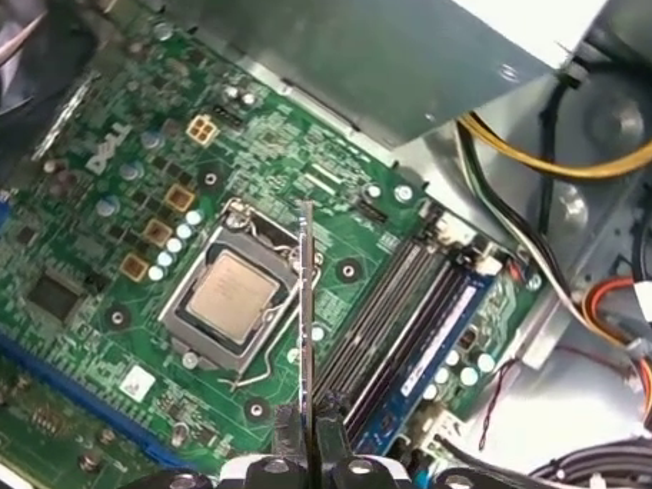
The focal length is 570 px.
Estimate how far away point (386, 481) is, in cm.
10.5
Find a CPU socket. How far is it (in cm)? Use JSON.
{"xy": [235, 295], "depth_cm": 25.0}
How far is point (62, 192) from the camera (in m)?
0.255
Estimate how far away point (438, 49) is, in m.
0.143
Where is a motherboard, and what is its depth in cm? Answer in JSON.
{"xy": [105, 341], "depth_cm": 25.5}
